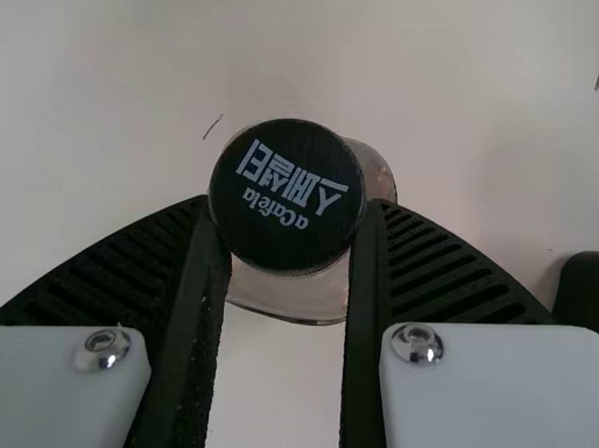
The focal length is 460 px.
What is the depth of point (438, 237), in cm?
10.5
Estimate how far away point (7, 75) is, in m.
0.323
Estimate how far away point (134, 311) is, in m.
0.083
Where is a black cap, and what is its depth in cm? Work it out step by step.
Pixel: (287, 192)
Opposite edges: (218, 161), (356, 230)
Apparent size = sqrt((356 - 218)^2 + (230 - 161)^2) = 154 px
Real size ≈ 3.7 cm
Distance from the camera = focal length * real size / apparent size = 460 * 3.7 / 154 = 11.1 cm
